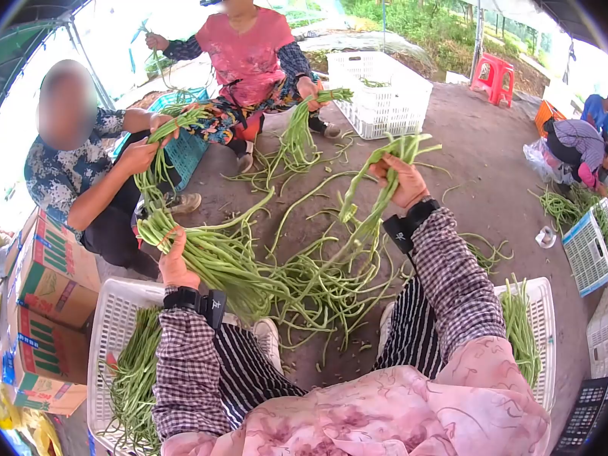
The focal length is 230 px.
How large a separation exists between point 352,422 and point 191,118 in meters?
0.745

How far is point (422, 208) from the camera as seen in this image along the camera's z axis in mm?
357

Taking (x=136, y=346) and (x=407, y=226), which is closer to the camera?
(x=407, y=226)

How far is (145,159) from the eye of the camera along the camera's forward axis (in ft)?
1.770

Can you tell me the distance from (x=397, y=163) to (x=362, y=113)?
2.628 feet

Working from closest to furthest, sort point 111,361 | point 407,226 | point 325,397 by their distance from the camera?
point 325,397
point 407,226
point 111,361

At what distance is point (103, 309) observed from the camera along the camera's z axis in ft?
1.637

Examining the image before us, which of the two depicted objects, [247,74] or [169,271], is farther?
[247,74]

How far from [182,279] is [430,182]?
3.354 ft

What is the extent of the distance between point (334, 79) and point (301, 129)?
0.714 meters

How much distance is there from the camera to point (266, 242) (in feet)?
2.919

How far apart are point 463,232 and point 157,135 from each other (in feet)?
3.632

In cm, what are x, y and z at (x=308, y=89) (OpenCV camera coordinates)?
(1.8, -45.0, 66.5)

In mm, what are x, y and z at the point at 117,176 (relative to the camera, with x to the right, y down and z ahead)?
(-511, -145, 480)

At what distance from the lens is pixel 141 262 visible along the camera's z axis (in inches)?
28.80

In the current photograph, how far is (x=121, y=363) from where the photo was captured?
1.594ft

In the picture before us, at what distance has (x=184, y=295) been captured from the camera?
37.9cm

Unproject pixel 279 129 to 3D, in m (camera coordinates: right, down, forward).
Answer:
(-0.140, -0.565, 1.254)

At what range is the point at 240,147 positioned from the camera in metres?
1.077

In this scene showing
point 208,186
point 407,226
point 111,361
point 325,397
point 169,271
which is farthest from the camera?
point 208,186

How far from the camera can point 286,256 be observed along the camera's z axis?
33.10 inches

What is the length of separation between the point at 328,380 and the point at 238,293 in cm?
44.8

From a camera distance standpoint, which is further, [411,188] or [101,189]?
[101,189]
